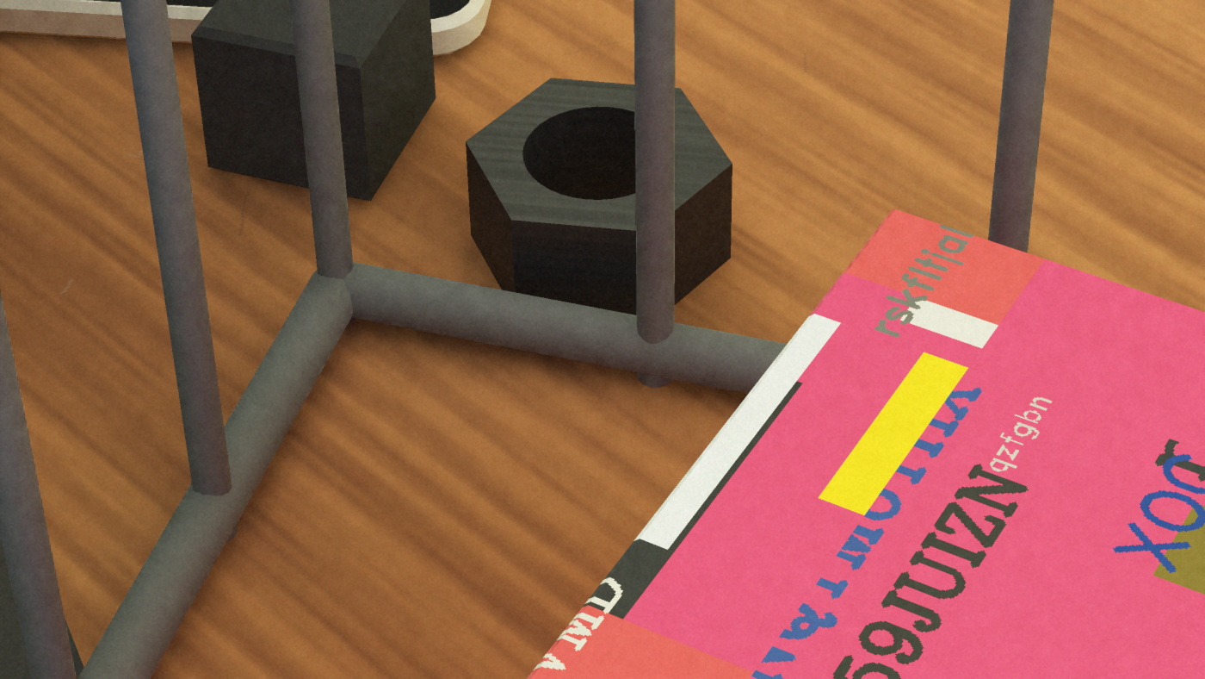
- I want to know how far the block at [268, 95] is from the camera.
- 50.0 centimeters.
- Which would the camera see as farther away: the nut at [590, 164] or point [638, 557]?
- The nut at [590, 164].
- please estimate depth for point [685, 295]
- 48.9 centimeters.
